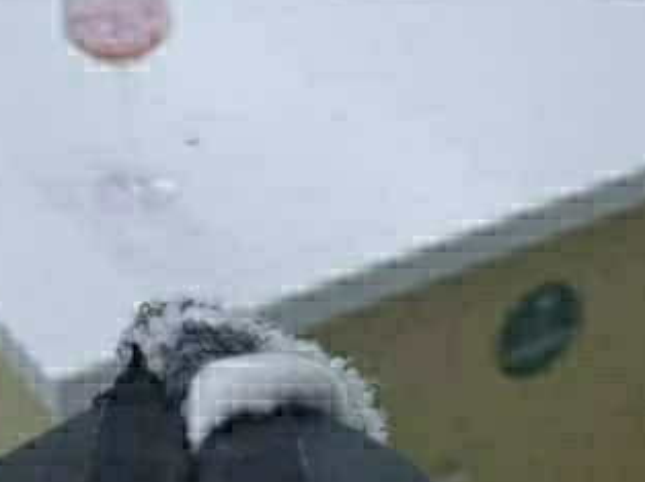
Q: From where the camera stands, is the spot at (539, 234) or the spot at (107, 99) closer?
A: the spot at (539, 234)
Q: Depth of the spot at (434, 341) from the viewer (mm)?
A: ~1054 mm
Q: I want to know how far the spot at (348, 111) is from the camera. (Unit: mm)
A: ~1170 mm
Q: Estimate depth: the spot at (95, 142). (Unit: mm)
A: ~1124 mm
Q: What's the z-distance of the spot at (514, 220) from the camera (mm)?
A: ~1013 mm
